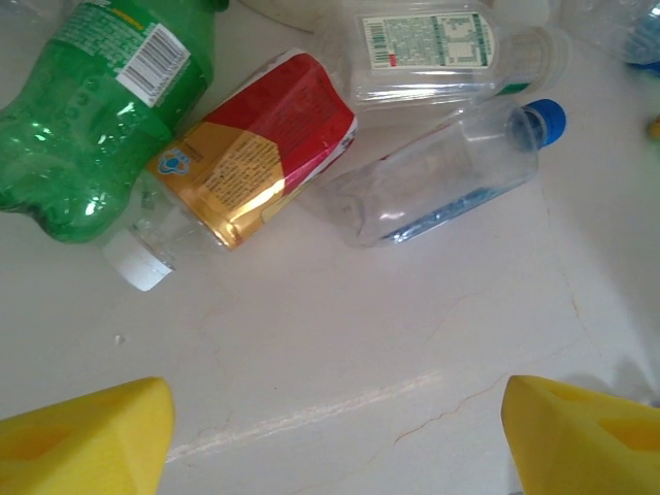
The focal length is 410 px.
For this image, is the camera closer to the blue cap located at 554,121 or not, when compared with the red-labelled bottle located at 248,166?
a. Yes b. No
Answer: b. No
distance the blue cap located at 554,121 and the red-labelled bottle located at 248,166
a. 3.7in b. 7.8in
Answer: b. 7.8in
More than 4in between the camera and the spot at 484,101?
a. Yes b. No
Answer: a. Yes
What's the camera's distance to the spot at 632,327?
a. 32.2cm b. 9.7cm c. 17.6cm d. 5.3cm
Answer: a. 32.2cm
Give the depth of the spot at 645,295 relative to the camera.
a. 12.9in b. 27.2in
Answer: a. 12.9in
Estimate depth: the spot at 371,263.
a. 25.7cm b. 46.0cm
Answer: a. 25.7cm
